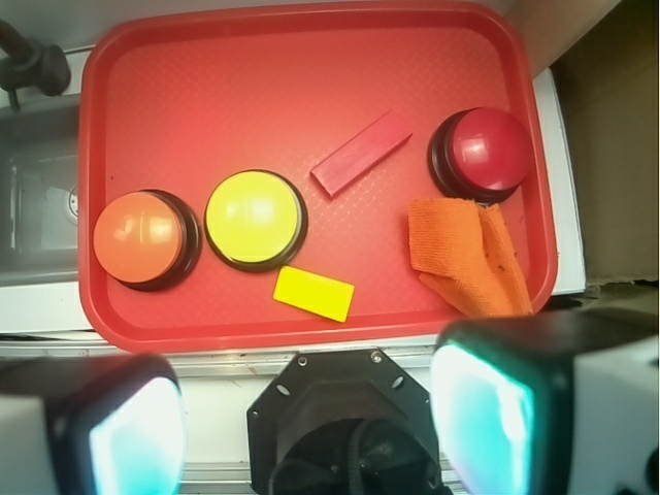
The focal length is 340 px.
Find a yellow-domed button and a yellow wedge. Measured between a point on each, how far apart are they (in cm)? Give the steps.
Yellow-domed button: at (253, 219), depth ~ 28.0 cm
Yellow wedge: at (315, 294), depth ~ 29.6 cm
Difference across the image ~ 8.2 cm
Depth difference = 29.6 - 28.0 = 1.6 cm
Distance = sqrt(difference across the image**2 + depth difference**2) = sqrt(8.2**2 + 1.6**2) = 8.4 cm
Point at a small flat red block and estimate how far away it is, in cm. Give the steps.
Location: (361, 153)
Edges: (320, 184), (407, 119)
Size in pixels = sqrt((407 - 320)**2 + (184 - 119)**2) = 109 px
Physical size ~ 9.6 cm
Distance = focal length * physical size / size in pixels = 340 * 9.6 / 109 = 29.9 cm
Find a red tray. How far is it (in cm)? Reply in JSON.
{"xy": [206, 94], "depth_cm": 31.5}
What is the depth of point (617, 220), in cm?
28.0
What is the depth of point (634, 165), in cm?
26.0
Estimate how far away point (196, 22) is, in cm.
30.4
